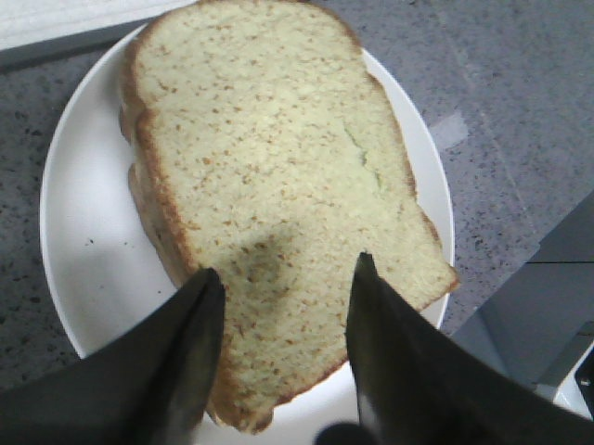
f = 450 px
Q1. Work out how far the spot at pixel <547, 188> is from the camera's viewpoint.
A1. 31 centimetres

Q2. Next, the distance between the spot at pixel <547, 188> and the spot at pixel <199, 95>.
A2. 26 centimetres

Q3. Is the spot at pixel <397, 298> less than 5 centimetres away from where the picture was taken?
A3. no

